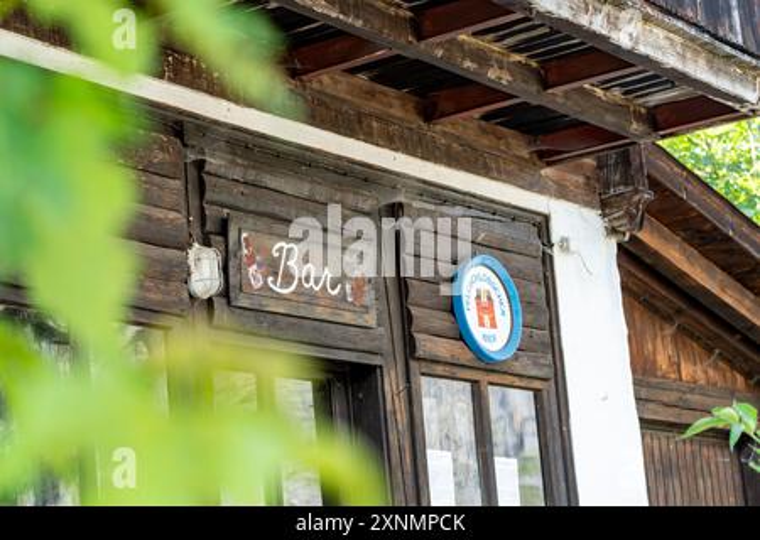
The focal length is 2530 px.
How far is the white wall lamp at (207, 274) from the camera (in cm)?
972.6
